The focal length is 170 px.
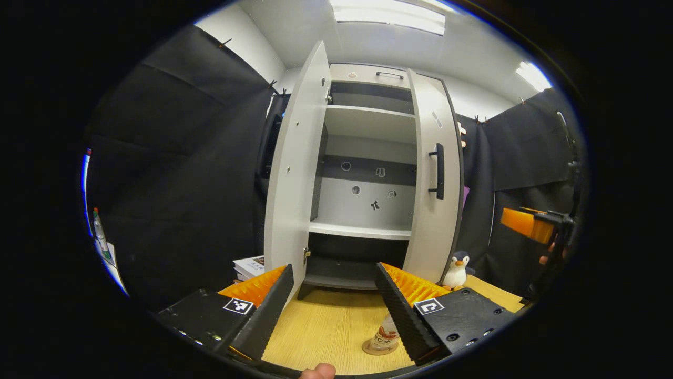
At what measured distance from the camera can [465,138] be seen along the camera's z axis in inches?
36.59

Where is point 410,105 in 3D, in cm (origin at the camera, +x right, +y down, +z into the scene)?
(32.4, -42.6, 58.4)

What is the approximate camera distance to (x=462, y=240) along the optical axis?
838 mm

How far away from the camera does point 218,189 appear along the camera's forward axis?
708mm

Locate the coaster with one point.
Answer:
(379, 347)

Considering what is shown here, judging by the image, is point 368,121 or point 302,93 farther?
point 368,121

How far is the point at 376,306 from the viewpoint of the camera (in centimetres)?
48.5

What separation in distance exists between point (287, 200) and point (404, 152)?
62.4 cm

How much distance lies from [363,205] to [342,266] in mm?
307

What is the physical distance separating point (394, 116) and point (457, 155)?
26.0 cm

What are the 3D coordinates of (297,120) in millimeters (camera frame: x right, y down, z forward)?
(-67, -143, 268)

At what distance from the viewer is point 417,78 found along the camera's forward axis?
429 mm

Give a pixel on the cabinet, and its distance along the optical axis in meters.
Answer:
(368, 158), 0.717 meters

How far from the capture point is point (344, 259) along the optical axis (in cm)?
68.0

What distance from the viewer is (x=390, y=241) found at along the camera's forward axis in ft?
2.29

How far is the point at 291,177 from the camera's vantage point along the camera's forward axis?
27.8 cm

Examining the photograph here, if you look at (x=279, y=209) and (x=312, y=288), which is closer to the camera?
(x=279, y=209)

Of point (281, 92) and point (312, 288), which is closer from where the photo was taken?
point (312, 288)

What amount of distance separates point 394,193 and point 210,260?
1.00 metres
